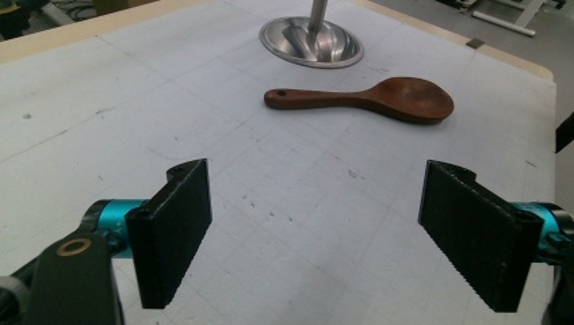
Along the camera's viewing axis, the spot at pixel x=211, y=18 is 42.0 centimeters out.
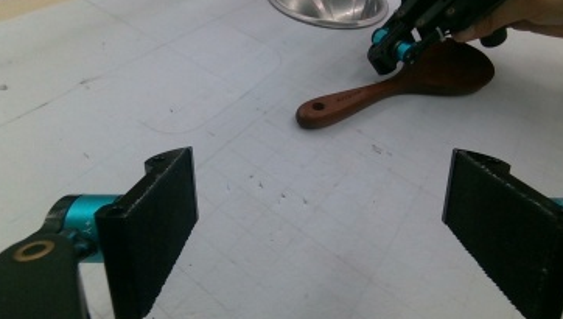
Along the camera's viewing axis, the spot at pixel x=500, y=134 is 27.4 centimeters out.
